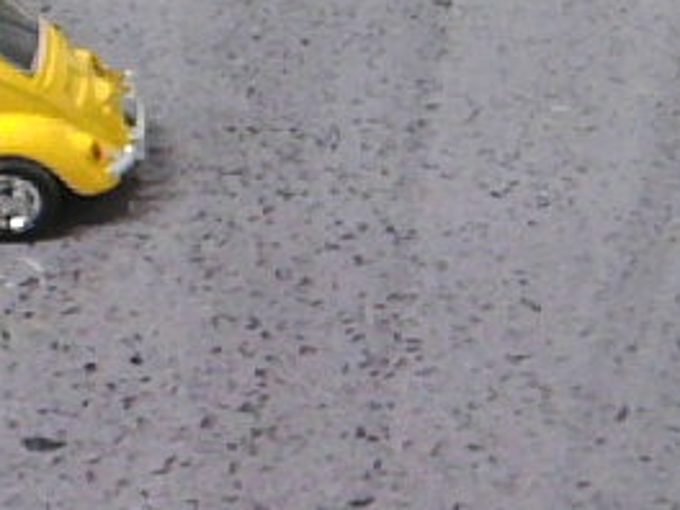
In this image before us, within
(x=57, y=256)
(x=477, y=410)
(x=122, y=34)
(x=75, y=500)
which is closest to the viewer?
(x=75, y=500)

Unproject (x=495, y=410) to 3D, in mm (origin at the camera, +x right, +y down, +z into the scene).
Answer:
(24, 25, 201)

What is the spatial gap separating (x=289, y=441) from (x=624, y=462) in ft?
0.166

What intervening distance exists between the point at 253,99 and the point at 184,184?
38mm

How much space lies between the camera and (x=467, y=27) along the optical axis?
31.3cm

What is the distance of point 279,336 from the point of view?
21.1cm

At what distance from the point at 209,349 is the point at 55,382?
0.026 meters

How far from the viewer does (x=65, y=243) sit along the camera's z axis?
0.227m

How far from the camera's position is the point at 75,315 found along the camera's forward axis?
211mm

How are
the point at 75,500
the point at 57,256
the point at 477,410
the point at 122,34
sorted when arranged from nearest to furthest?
the point at 75,500
the point at 477,410
the point at 57,256
the point at 122,34

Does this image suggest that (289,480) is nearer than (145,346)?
Yes

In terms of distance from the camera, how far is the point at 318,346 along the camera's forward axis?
0.210 m

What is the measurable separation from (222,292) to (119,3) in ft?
0.390

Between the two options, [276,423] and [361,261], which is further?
[361,261]

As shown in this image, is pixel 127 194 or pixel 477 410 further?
pixel 127 194

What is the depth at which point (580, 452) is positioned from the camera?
0.195 metres

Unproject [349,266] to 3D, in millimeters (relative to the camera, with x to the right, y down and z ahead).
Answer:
(2, 2, 229)

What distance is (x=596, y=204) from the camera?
0.827ft

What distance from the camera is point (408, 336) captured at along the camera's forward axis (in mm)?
214

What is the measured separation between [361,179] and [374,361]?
2.21 inches

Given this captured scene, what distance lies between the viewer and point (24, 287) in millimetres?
216

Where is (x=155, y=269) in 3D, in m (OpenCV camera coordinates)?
(-0.033, 0.003, 0.223)

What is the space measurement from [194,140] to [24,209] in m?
0.048
